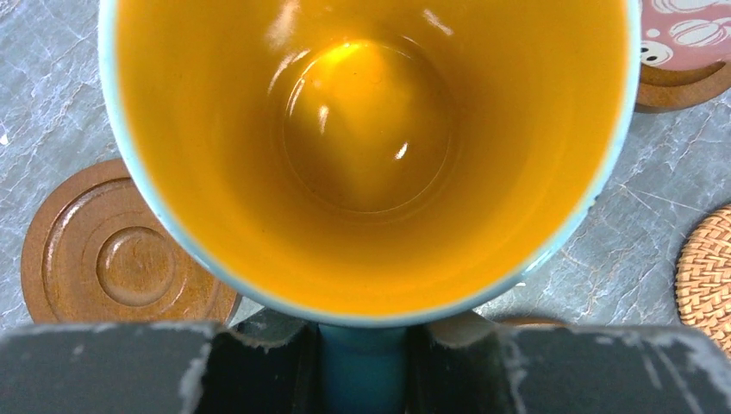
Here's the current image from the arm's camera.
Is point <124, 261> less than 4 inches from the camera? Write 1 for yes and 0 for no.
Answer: 0
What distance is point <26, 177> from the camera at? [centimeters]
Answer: roughly 19.6 centimeters
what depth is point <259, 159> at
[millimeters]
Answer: roughly 115 millimeters
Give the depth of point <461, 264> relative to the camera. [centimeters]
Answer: roughly 7.6 centimeters
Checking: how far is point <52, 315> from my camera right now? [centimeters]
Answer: roughly 18.3 centimeters
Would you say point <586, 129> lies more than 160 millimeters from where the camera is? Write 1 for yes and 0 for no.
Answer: 0
